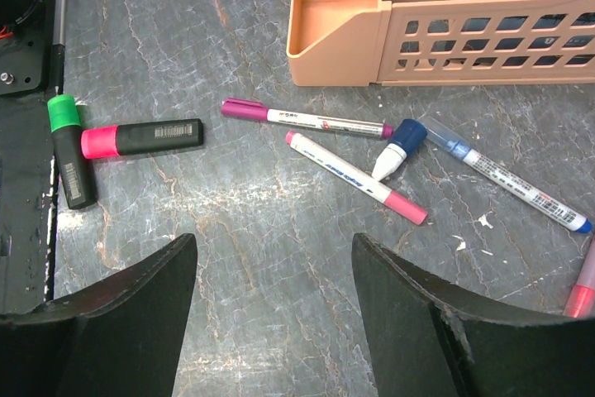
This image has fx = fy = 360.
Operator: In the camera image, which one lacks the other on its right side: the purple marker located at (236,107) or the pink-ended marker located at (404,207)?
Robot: the pink-ended marker
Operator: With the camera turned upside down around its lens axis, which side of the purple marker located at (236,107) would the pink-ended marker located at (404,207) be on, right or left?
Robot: left
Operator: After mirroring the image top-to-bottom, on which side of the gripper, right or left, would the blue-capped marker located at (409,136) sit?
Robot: right
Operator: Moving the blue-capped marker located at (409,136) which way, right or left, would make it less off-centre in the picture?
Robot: left
